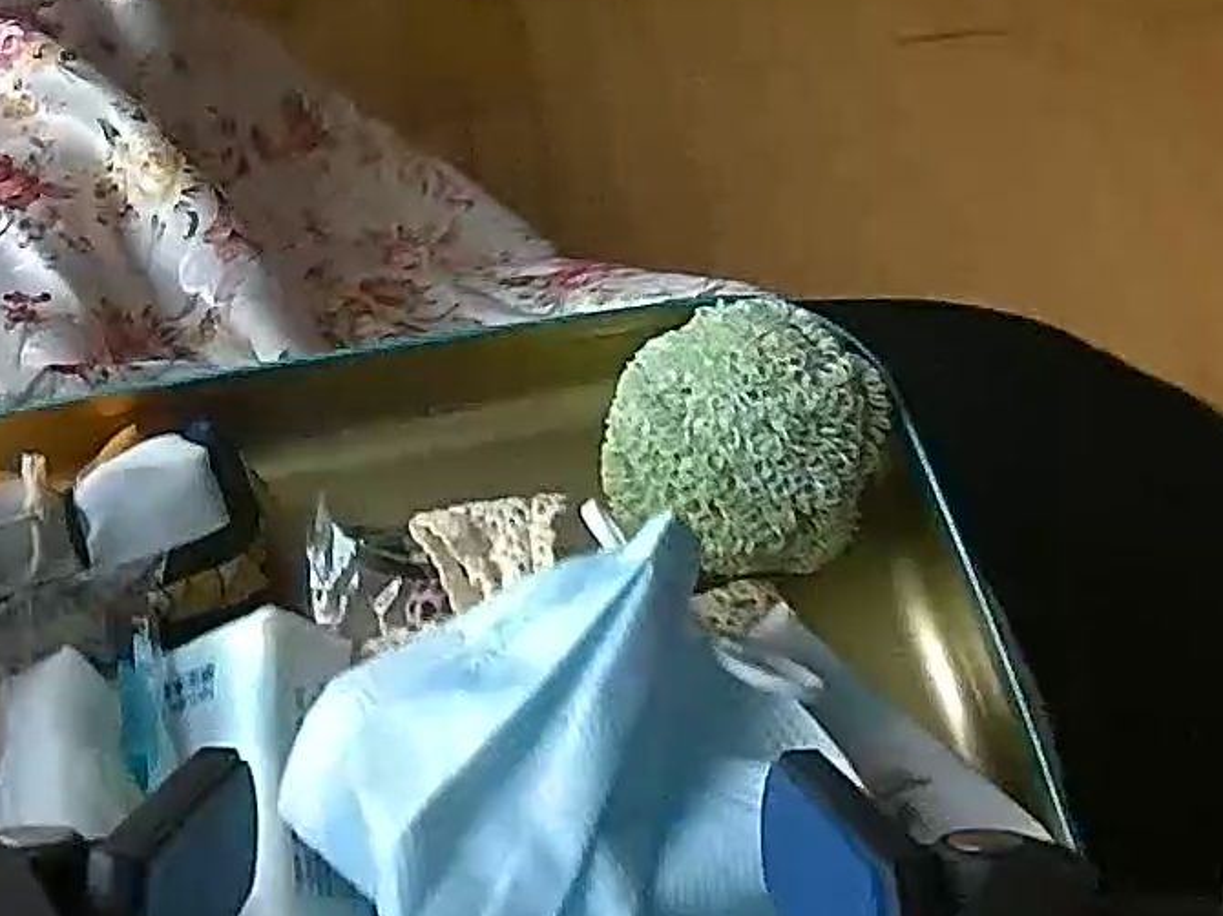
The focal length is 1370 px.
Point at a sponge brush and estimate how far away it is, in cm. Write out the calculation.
Position in the image: (751, 424)
Opposite edges: (615, 388), (865, 481)
Size in the image = √((865 − 615)² + (481 − 388)²) = 267 px
Physical size ≈ 5.8 cm
Distance = focal length × physical size / size in the image = 1370 × 5.8 / 267 = 29.8 cm
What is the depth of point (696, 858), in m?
0.206
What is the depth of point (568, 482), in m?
0.323
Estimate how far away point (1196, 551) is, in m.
0.378
